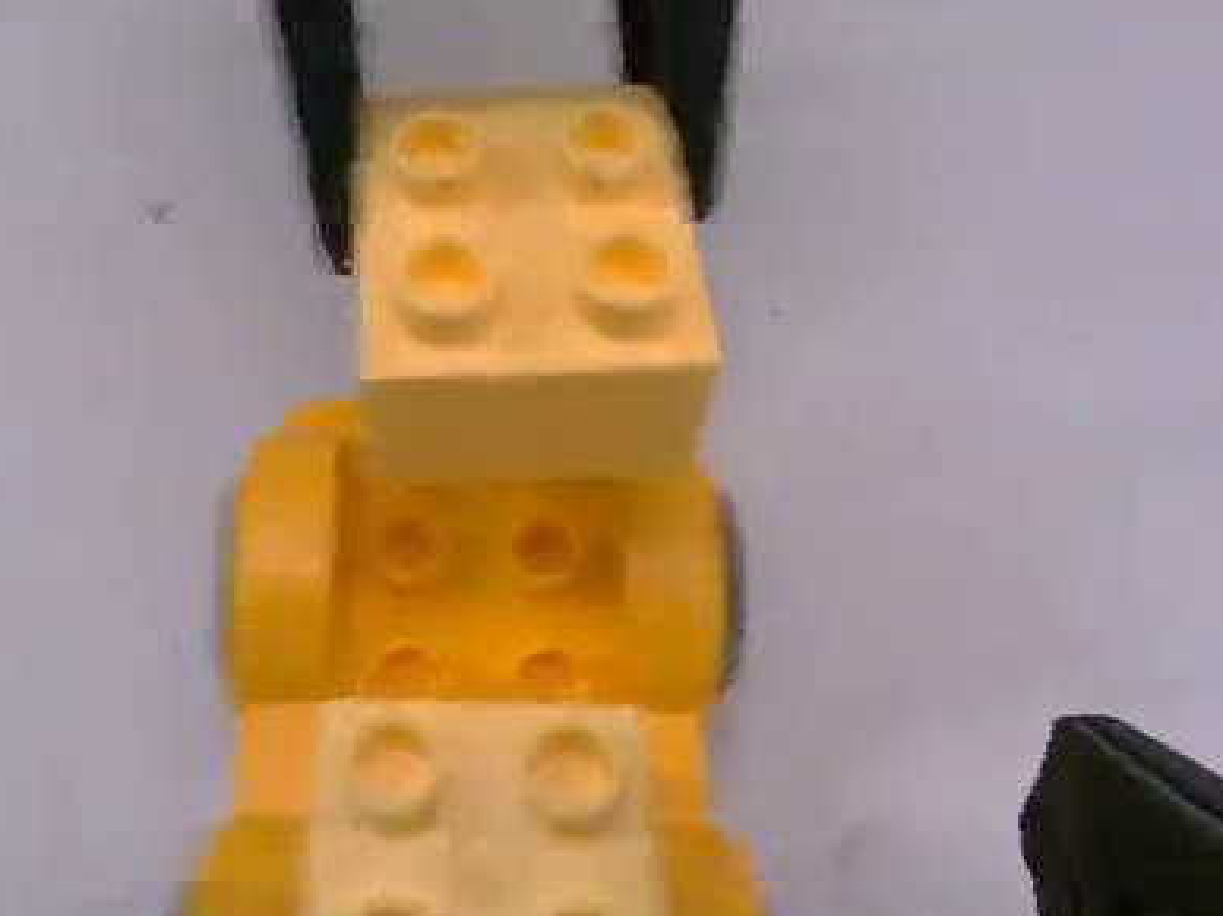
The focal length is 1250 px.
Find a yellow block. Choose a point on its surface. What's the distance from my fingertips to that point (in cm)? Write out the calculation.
Where the fingertips would meet: pixel (449, 794), depth ≈ 9.5 cm
Yellow block: pixel (538, 326), depth ≈ 11.1 cm
Forward = object depth - fingertip depth = 11.1 - 9.5 = 1.6 cm
Right of the fingertips ≈ 0.8 cm
Down from the fingertips ≈ -3.6 cm
Straight-line distance = √(forward² + right² + down²) = √(1.6² + 0.8² + (-3.6)²) = 4.0 cm
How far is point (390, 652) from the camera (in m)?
0.140
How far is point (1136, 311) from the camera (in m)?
0.200
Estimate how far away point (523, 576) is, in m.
0.145
